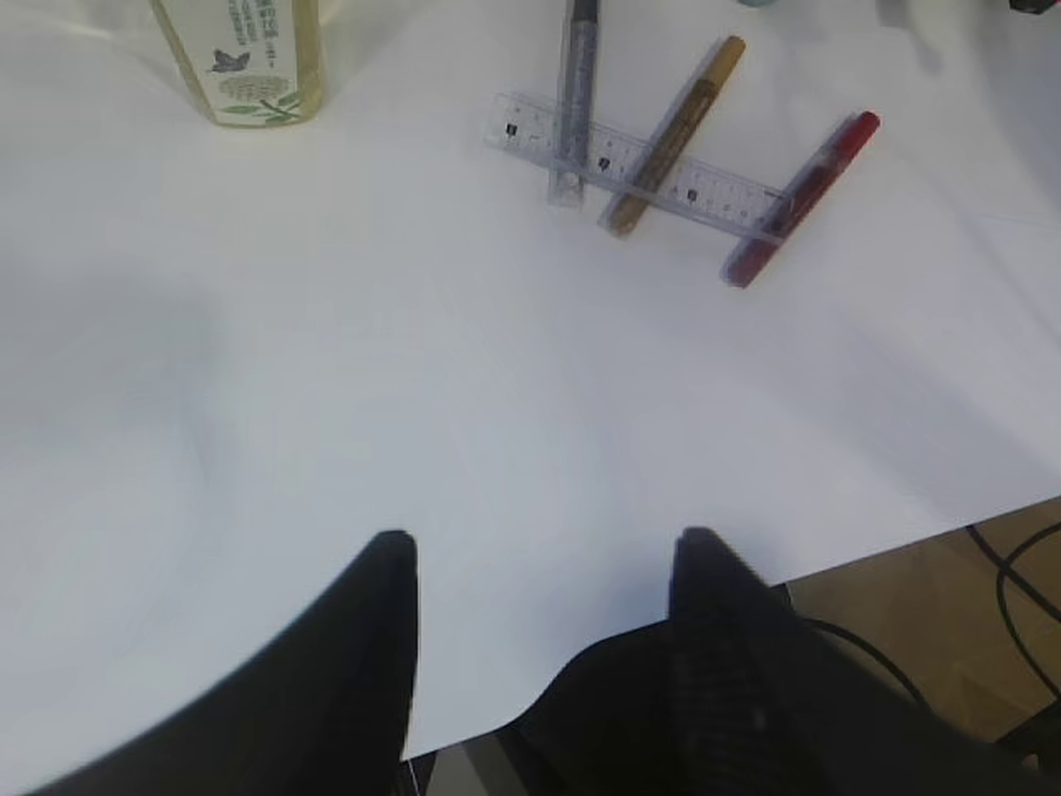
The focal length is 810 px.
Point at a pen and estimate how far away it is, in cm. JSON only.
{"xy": [846, 145], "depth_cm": 45.4}
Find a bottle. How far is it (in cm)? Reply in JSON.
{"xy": [249, 53], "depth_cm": 32.0}
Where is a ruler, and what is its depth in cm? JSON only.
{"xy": [698, 191], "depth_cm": 43.7}
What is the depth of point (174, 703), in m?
0.363
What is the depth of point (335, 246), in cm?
39.7
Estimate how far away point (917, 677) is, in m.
1.319
